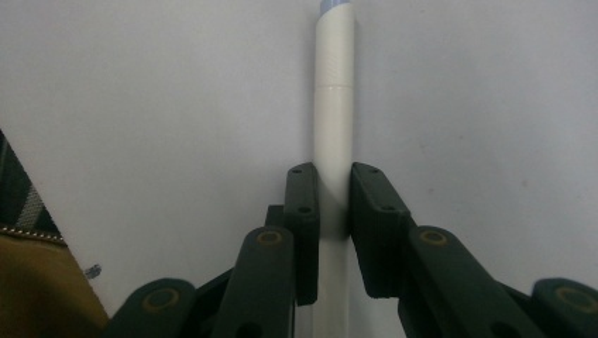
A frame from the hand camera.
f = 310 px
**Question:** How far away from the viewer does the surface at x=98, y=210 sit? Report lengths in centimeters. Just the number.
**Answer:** 10.4

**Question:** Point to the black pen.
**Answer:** Black pen not visible

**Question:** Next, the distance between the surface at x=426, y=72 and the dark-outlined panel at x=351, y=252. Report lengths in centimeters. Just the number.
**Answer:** Dark-outlined panel not visible

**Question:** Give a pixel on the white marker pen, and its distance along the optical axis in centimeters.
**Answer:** x=333, y=106, 8.5 centimeters

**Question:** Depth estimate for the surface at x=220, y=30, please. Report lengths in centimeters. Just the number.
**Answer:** 10.3

